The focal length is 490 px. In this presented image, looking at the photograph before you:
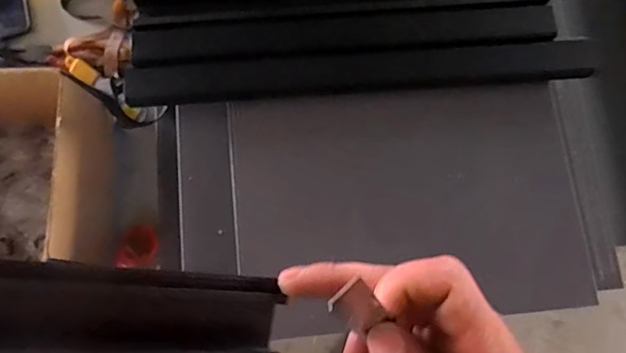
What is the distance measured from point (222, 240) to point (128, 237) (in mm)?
244

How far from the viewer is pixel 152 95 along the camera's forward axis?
0.524m

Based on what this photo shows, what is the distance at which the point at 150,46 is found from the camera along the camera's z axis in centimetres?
52.3

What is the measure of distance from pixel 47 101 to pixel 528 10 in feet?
1.927

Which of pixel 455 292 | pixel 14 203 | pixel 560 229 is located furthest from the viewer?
pixel 14 203

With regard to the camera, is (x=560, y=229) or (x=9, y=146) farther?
(x=9, y=146)

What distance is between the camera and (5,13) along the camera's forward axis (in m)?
0.836

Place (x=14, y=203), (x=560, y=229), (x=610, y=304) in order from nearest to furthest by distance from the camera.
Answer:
(x=560, y=229) < (x=14, y=203) < (x=610, y=304)

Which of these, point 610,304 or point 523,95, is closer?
point 523,95

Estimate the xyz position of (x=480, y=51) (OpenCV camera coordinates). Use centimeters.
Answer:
(18.2, -13.6, 53.5)

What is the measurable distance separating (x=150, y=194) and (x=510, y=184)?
50.4cm

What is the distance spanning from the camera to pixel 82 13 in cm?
80.9

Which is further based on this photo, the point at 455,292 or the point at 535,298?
the point at 535,298

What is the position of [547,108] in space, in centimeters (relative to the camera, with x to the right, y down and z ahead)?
(24.7, -7.1, 51.7)

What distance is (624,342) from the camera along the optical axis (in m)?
1.481

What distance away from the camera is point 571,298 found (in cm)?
49.3

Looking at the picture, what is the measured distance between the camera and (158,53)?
52.1cm

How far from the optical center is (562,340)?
161.5 cm

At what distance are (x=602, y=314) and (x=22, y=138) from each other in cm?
163.0

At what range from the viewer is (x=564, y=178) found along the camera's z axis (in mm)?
511

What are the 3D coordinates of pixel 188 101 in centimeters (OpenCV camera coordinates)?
(-13.7, -8.3, 54.3)

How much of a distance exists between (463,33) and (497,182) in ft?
0.561

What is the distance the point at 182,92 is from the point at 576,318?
5.042 ft
